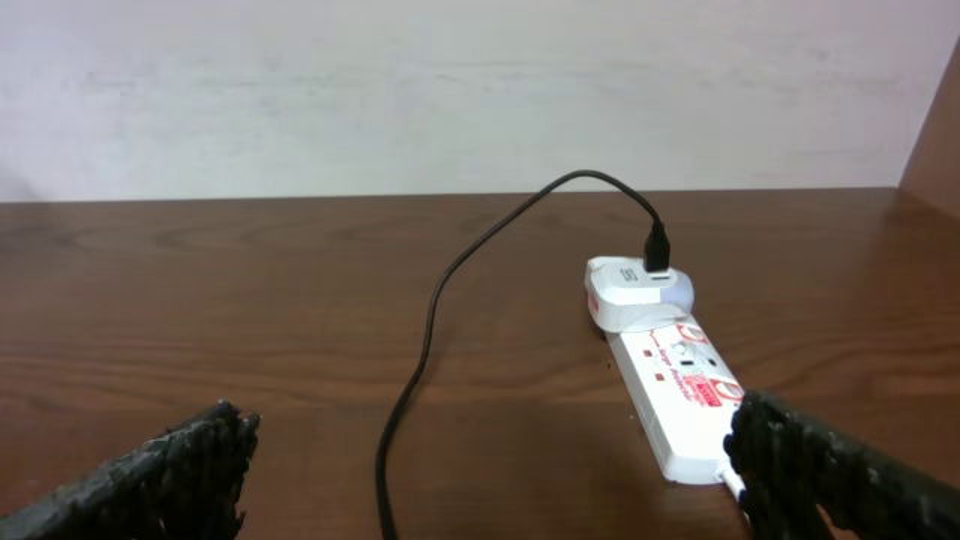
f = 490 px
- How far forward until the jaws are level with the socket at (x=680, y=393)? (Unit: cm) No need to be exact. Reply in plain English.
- Along the gripper's pointing direction, the socket at (x=680, y=393) lies ahead of the fingertips by 17cm.
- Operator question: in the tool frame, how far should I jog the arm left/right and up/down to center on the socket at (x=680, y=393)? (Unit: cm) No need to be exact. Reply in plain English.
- The in-plane displacement from the gripper axis to the socket at (x=680, y=393) amounts to 12cm to the right and 12cm down.
